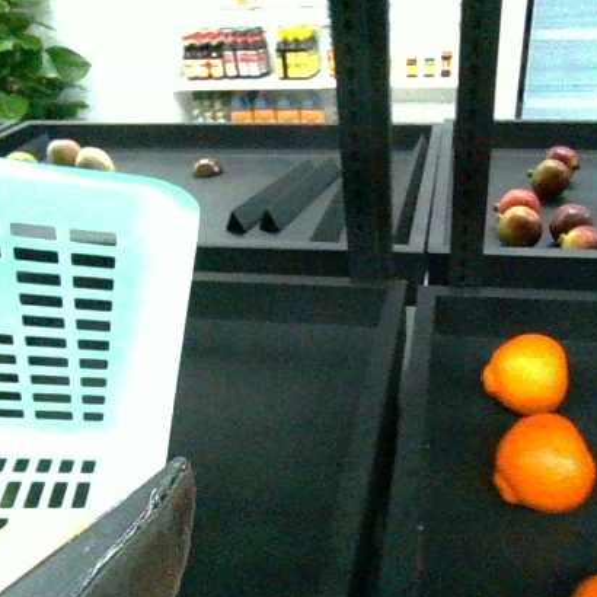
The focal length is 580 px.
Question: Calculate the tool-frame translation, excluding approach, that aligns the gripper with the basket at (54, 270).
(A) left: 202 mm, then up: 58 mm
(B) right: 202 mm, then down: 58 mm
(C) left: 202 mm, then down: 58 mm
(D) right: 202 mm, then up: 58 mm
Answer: C

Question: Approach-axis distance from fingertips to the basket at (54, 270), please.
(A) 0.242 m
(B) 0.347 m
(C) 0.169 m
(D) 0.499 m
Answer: A

